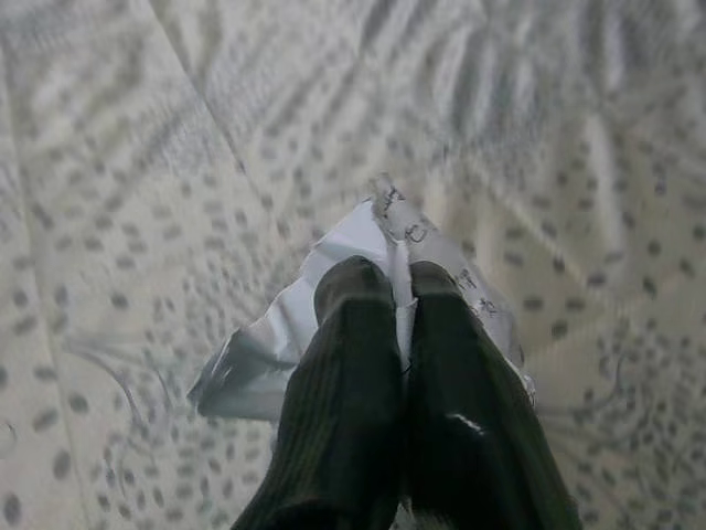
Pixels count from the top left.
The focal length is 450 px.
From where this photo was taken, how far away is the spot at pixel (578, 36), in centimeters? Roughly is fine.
about 28 centimeters
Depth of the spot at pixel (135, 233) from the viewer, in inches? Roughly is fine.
about 7 inches
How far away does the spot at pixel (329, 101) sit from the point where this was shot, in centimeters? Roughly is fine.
about 24 centimeters
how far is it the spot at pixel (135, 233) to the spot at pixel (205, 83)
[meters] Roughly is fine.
about 0.10 meters
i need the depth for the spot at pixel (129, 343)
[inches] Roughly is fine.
about 6 inches
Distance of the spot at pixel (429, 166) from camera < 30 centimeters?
yes
